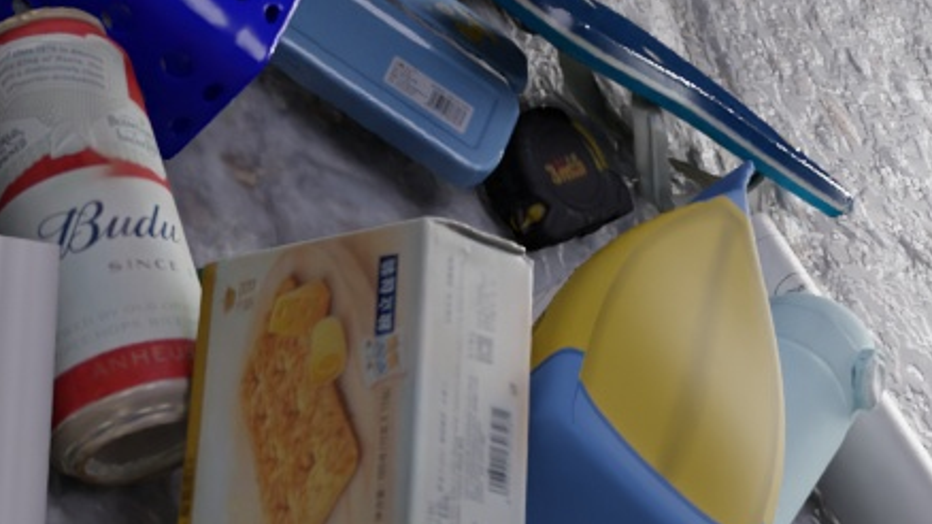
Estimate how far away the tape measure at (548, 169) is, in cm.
92.0
